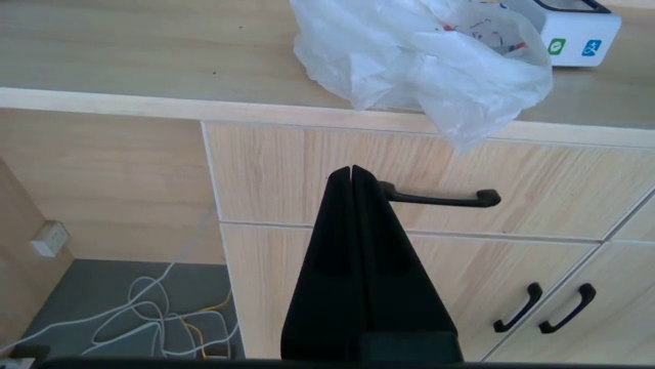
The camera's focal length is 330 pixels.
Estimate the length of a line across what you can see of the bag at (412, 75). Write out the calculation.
Physical span: about 17.8 cm
Edges: (309, 75), (552, 75)
Span in pixels = 552 - 309 = 243 px
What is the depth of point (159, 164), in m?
0.88
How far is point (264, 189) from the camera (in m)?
0.32
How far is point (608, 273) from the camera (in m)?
0.44
